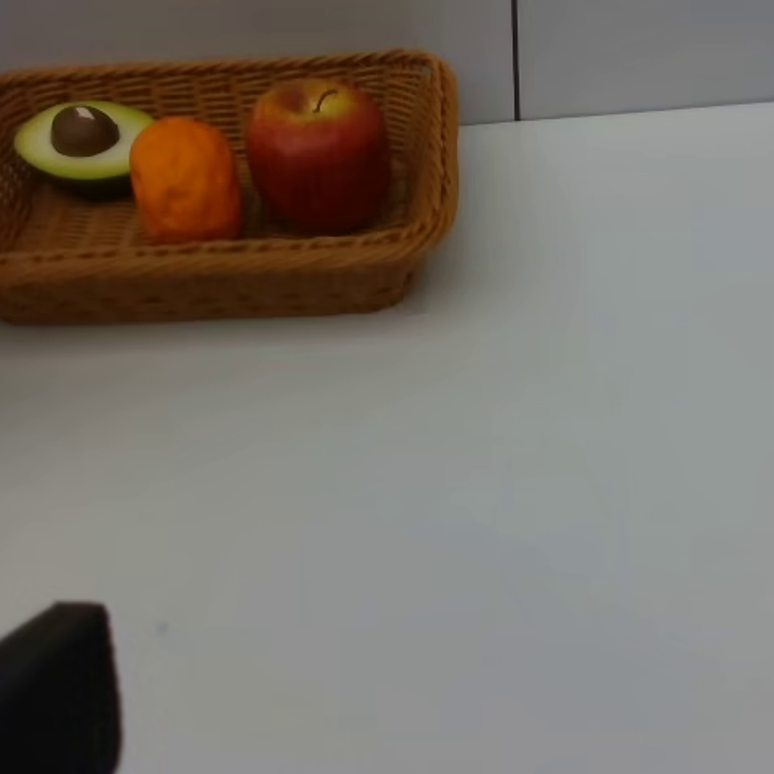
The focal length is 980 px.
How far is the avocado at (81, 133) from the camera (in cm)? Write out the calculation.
Actual size ≈ 5.4 cm
Endpoints: (65, 187), (92, 101)
Size in the image = √((92 − 65)² + (187 − 101)²) = 90 px
Depth = focal length × actual size / size in the image = 980 × 5.4 / 90 = 58.8 cm
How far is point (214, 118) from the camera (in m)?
0.624
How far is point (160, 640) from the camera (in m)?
0.417
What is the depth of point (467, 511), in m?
0.454
